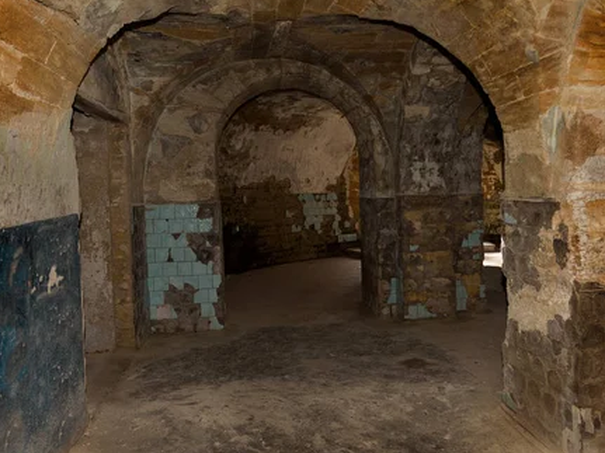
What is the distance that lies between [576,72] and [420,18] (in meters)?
1.13

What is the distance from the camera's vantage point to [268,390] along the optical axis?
4.73 meters

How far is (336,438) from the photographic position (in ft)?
12.5

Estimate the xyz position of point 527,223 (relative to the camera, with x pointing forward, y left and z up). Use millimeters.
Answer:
(3552, -1463, 18)

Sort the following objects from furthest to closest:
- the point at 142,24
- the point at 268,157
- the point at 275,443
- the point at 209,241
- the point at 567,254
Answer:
the point at 268,157 > the point at 209,241 > the point at 142,24 > the point at 275,443 > the point at 567,254

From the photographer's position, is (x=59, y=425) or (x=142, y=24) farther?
(x=142, y=24)

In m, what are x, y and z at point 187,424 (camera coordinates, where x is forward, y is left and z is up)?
(4.14, 0.82, -1.42)

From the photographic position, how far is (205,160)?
22.4ft

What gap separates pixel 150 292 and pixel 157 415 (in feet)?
8.68

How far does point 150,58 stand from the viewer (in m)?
5.86

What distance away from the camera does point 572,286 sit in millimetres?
3131

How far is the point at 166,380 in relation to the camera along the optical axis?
511 cm

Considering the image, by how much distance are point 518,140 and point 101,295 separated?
4.42 meters

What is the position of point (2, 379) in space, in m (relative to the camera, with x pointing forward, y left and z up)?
(2.79, 1.42, -0.72)

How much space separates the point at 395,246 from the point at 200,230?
2403 mm

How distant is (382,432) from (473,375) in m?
1.39

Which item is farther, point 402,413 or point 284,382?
point 284,382

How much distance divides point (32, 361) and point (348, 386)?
8.26 ft

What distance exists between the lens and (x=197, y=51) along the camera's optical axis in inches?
229

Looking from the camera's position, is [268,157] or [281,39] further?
[268,157]

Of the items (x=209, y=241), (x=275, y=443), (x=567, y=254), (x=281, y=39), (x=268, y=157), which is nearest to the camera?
(x=567, y=254)

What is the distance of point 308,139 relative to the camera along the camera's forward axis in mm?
11638

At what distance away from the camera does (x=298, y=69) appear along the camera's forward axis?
22.0 feet
